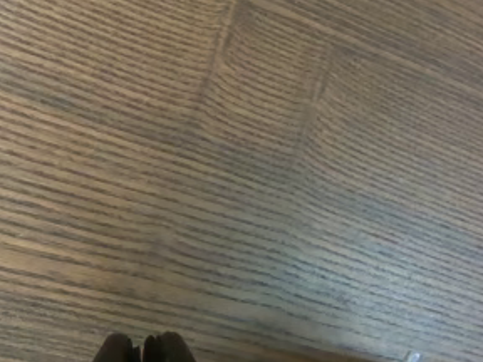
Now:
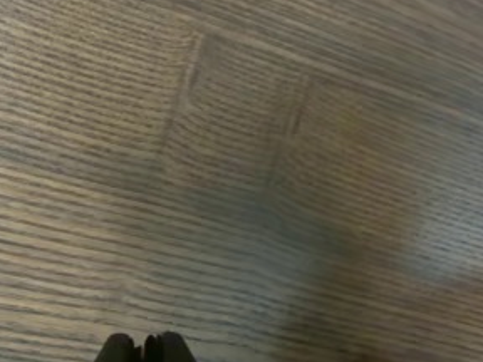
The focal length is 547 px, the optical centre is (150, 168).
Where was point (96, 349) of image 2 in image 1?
[135, 303]
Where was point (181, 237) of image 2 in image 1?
[217, 193]
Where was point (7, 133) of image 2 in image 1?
[54, 82]
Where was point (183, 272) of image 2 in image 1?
[219, 229]
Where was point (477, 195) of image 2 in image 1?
out of view
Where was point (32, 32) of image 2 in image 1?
out of view
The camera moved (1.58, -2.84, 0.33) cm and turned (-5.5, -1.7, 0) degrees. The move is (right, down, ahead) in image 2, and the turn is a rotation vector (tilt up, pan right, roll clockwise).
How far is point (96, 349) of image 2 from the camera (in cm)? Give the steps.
Match in image 1: (135, 303)
Lens distortion: small
With the camera's turn undone = (135, 303) rotated by (5.5, 1.7, 0) degrees = (151, 248)
Parallax in y = 248 - 349 = -101 px
Pixels from centre = 248 - 168 = 80 px
Depth = (focal length * move down - pixels from centre * move ahead) / parallax = (547 * (-2.84) - 80 * 0.33) / (-101) = (-1553.48 - 26.4) / (-101) = -1579.88 / (-101) = 15.6 cm
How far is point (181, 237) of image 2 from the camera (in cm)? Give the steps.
Match in image 1: (217, 193)
Lens distortion: small
With the camera's turn undone = (217, 193) rotated by (5.5, 1.7, 0) degrees = (234, 140)
Parallax in y = 140 - 237 = -97 px
Pixels from centre = 140 - 168 = -28 px
Depth = (focal length * move down - pixels from centre * move ahead) / parallax = (547 * (-2.84) - (-28) * 0.33) / (-97) = (-1553.48 - (-9.24)) / (-97) = -1544.24 / (-97) = 15.9 cm
